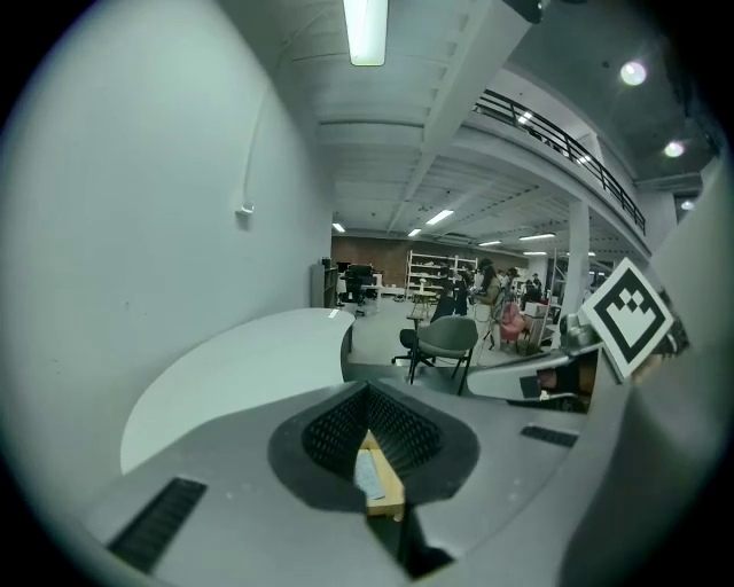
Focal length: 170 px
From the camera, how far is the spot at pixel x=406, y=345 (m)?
Around 2.126 metres
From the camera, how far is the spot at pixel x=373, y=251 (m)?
Around 4.872 metres
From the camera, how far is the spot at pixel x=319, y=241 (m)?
Around 2.002 metres
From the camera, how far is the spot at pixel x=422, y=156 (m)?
Around 1.818 metres
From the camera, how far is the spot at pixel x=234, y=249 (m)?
Around 0.680 metres
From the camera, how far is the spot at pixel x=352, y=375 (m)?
Around 1.638 metres
